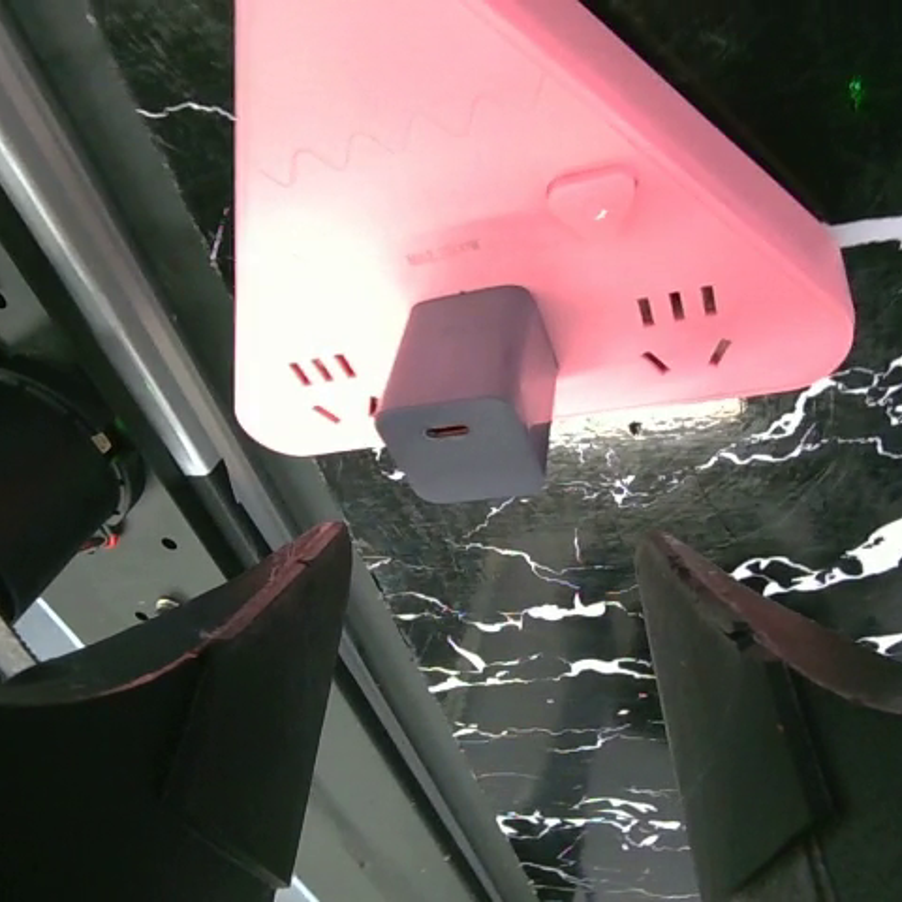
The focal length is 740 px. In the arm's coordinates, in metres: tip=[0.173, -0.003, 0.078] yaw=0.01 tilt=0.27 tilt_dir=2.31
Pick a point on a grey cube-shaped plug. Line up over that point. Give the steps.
Grey cube-shaped plug: pixel (465, 414)
Spot straight below the gripper: (543, 371)
Gap right in the picture ≈ -0.006 m
Gap up in the picture ≈ 0.032 m (measured parallel to the ground, though from here the point appears below the landing spot)
Picture right, in the arm's axes = (cos(yaw), sin(yaw)) = (cos(0.01), sin(0.01)) = (1.000, 0.010)
Picture up, in the arm's axes = (-sin(yaw), cos(yaw)) = (-0.010, 1.000)
Move = gap right · picture right + gap up · picture up = -0.006 · (1.000, 0.010) + 0.032 · (-0.010, 1.000) = (-0.006, 0.032) m
Goal = tip + move = (0.173, -0.003) + (-0.006, 0.032) = (0.167, 0.029) m
Length of the move = √((-0.006)² + 0.032²) = 0.033 m
Lined up before moving (within 0.02 m)? 0.033 ≥ 0.02, so no
